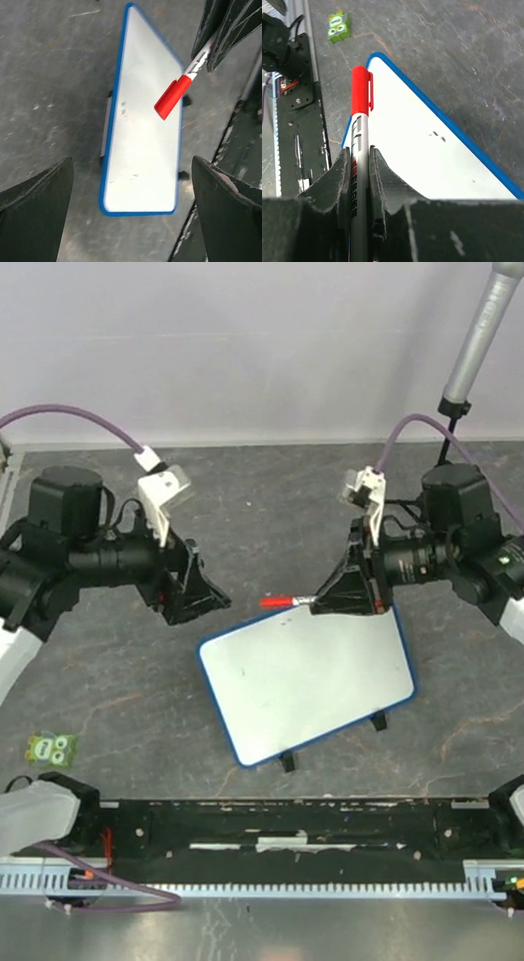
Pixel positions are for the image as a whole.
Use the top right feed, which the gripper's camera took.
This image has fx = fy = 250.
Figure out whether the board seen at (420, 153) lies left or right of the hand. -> right
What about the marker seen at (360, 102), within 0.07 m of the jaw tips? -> yes
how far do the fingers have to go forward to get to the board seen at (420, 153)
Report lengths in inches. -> around 2.7 in
